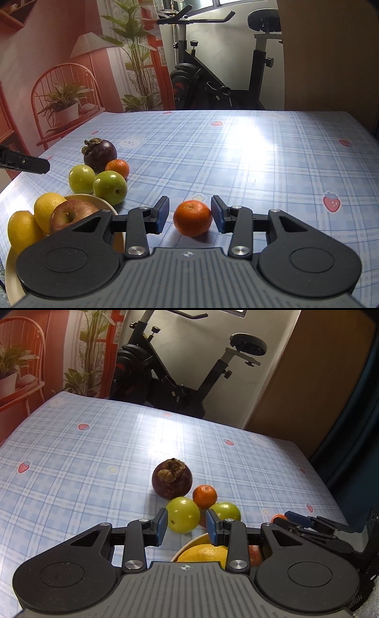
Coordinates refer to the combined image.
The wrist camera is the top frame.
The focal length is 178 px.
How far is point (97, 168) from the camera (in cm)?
26.0
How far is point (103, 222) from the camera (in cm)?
7.3
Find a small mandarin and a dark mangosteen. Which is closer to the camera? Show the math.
Small mandarin: pixel (192, 221), depth ≈ 12.9 cm
Dark mangosteen: pixel (100, 152), depth ≈ 25.7 cm
Comparison: 12.9 < 25.7
Answer: small mandarin
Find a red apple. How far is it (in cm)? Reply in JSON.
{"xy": [70, 214], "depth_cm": 12.8}
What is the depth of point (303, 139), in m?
0.262
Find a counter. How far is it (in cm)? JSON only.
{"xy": [260, 165], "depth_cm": 22.9}
